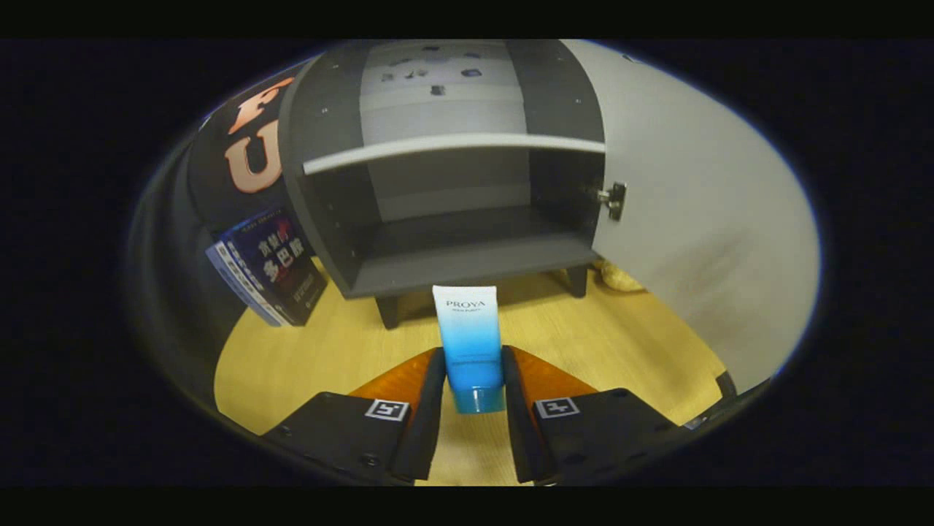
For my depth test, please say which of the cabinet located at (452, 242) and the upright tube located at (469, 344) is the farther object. the cabinet
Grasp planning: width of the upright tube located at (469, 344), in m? 0.036 m
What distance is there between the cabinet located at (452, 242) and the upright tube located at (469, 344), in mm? 382 mm
